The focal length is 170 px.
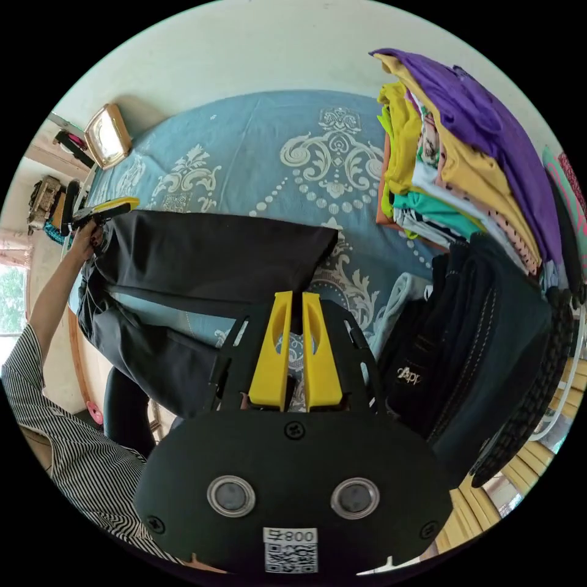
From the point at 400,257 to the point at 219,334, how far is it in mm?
385

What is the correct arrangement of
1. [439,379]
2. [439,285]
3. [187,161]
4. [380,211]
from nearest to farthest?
1. [439,379]
2. [439,285]
3. [380,211]
4. [187,161]

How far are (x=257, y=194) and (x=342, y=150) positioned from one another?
0.223m

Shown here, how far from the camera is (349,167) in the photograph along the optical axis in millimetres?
296

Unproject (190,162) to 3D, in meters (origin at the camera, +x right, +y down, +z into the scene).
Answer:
(-0.305, -0.393, 0.345)

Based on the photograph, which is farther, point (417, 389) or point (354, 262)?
point (354, 262)

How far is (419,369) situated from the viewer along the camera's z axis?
135 millimetres

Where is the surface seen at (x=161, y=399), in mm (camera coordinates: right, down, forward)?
(-353, 262, 322)

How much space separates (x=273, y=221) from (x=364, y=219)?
0.568 feet

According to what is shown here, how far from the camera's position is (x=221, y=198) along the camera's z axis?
33.2 centimetres

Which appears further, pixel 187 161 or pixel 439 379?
pixel 187 161

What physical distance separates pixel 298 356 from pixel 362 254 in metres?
0.221

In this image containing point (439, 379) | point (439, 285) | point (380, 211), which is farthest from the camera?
point (380, 211)

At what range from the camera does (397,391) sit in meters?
0.140

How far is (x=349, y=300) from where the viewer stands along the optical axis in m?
0.296

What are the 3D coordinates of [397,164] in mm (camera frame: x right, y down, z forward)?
(121, -160, 146)

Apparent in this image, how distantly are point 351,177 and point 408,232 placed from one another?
166mm

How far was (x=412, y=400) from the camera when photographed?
0.420 ft

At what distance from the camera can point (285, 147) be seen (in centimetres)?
31.1

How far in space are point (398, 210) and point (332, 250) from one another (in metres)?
0.133

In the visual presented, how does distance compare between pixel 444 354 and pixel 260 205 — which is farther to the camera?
pixel 260 205

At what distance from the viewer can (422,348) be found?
0.445 ft

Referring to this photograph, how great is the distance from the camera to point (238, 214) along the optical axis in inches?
12.79
